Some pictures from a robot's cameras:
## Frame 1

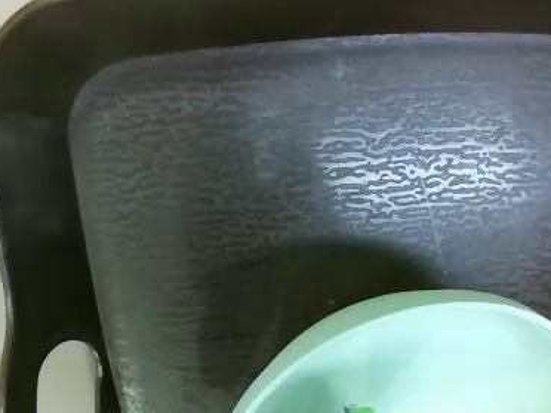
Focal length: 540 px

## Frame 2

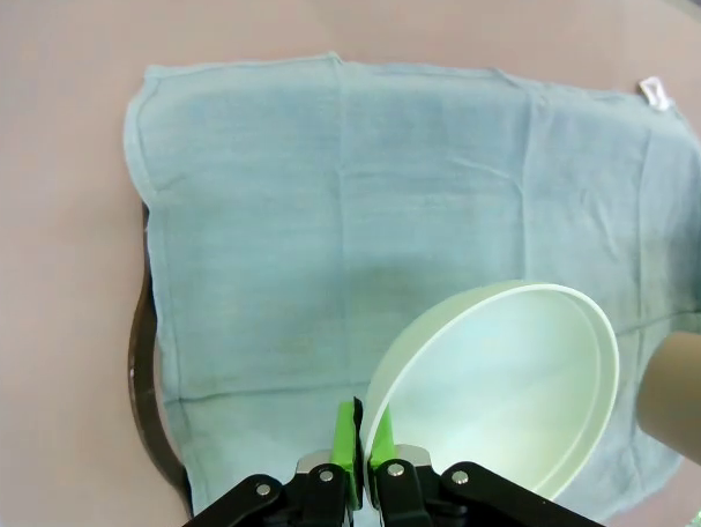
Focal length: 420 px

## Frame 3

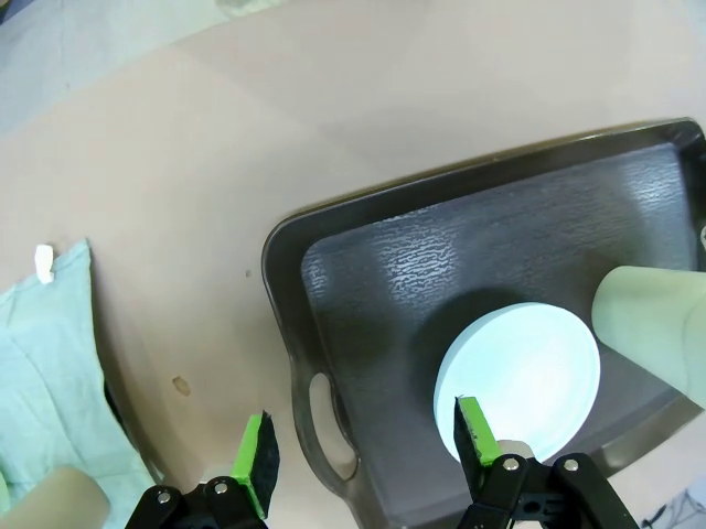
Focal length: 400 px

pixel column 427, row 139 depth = 257 mm
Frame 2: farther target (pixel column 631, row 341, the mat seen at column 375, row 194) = Pixel column 631, row 341
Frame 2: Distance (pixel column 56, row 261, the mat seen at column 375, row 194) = 173 mm
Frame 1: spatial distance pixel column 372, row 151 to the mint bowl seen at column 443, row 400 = 93 mm
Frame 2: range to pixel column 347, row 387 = 218 mm
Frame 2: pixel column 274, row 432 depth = 211 mm
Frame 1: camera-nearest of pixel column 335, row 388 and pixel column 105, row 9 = Pixel column 105, row 9
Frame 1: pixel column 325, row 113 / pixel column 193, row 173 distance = 42 mm
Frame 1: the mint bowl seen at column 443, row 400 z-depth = 178 mm
